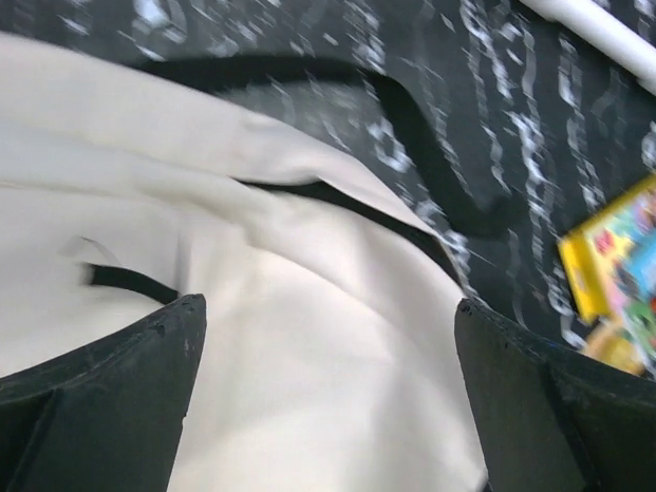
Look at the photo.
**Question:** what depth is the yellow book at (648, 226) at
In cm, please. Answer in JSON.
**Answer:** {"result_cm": 43.4}

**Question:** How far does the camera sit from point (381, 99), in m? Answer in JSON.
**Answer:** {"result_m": 0.351}

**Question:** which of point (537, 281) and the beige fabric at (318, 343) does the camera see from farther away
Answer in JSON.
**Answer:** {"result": "point (537, 281)"}

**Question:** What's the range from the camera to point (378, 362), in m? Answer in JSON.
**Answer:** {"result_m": 0.288}

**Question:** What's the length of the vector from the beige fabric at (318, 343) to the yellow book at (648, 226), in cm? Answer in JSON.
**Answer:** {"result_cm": 36.2}

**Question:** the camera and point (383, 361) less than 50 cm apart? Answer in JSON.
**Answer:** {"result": true}

